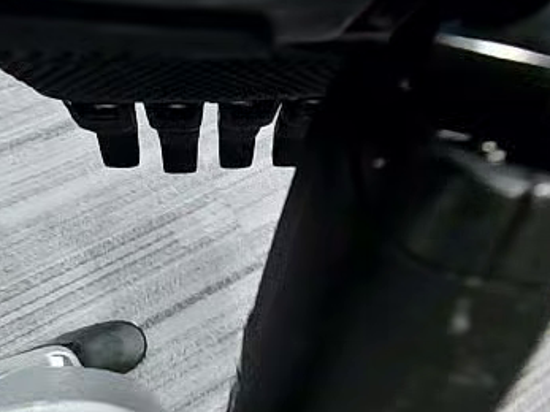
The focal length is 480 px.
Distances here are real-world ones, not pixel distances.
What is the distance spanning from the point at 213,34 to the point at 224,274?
23.66 inches

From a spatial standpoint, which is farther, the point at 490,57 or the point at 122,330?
the point at 122,330

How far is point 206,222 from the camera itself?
66.3cm

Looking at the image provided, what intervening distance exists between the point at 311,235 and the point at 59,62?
45 millimetres

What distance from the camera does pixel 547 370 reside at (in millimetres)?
750

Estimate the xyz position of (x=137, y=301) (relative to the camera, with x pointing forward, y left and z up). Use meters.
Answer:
(0.600, 0.178, -0.124)

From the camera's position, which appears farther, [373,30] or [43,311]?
[43,311]

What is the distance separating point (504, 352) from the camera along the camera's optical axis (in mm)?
52

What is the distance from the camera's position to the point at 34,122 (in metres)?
0.63

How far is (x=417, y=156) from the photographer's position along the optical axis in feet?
0.16

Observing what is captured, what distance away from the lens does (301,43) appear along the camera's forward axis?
63 mm

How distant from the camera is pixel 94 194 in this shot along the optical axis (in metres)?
0.62

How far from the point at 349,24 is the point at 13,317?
1.992 feet

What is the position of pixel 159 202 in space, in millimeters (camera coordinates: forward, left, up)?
(651, 160, 5)

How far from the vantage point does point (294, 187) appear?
6.3 cm

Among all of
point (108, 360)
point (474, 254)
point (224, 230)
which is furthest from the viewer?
point (224, 230)

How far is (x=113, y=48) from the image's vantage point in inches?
2.58

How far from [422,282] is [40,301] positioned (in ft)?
1.99

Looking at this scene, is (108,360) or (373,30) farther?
(108,360)

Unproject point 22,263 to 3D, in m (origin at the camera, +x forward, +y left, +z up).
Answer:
(0.568, 0.317, -0.073)

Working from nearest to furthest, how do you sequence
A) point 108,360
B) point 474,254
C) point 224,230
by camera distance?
point 474,254 → point 108,360 → point 224,230

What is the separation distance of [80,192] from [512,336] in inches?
25.04
